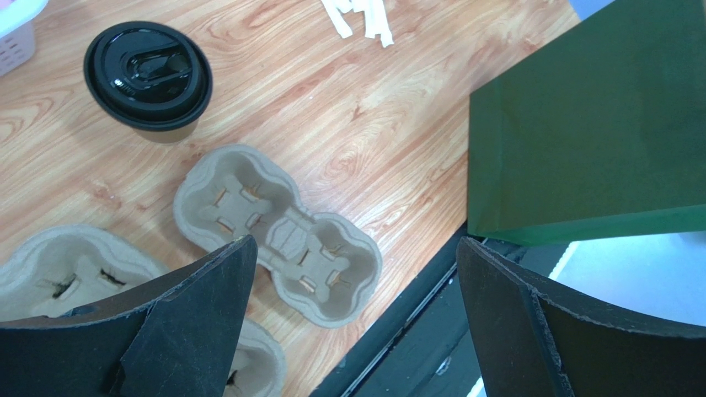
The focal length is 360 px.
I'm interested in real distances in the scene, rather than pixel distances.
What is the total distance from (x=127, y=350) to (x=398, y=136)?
428 millimetres

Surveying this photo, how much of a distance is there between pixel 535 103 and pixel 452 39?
185 millimetres

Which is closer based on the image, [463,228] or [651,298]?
[463,228]

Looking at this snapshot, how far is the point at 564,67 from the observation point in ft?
1.254

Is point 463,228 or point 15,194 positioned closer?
point 15,194

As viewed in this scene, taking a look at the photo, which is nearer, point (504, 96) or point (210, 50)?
point (210, 50)

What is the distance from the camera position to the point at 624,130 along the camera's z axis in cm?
31.5

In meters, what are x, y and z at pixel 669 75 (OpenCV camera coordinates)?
(0.255, -0.104, 0.290)

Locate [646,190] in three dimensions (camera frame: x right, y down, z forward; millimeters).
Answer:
(239, -9, 294)

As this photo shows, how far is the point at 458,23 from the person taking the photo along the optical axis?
0.539 meters

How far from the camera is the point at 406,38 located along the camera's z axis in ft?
1.629

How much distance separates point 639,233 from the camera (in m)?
0.343

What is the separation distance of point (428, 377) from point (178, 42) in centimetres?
43.3

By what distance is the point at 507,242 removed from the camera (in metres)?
0.503

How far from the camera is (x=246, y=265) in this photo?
0.449 ft

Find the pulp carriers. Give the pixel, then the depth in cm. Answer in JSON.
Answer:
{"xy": [353, 315], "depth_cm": 36.4}

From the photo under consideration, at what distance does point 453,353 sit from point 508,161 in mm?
249

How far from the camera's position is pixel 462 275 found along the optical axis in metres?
0.141
